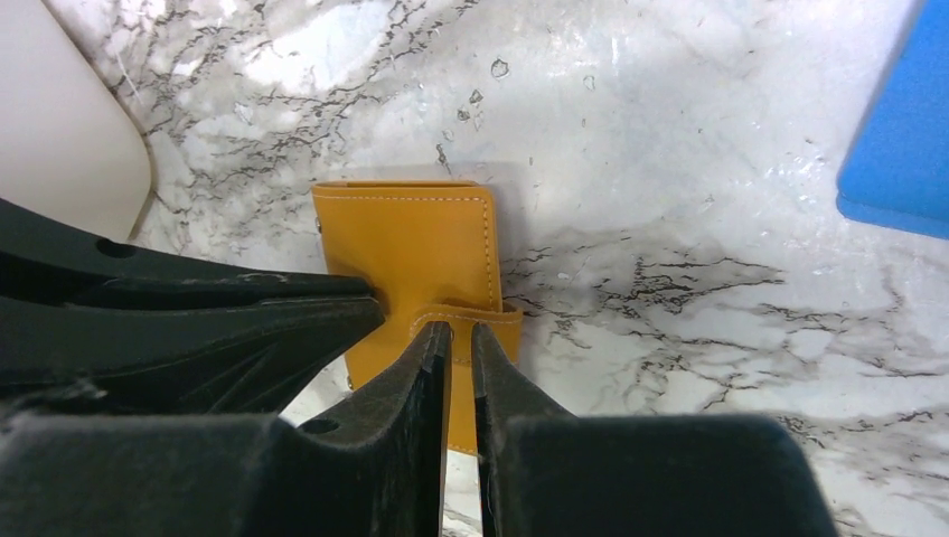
what depth is the snapped-shut orange-tan leather card holder at pixel (410, 234) at
Use cm.
Approximately 17 cm.
Is the snapped-shut orange-tan leather card holder at pixel (410, 234) leftwards compared to the claw?
Yes.
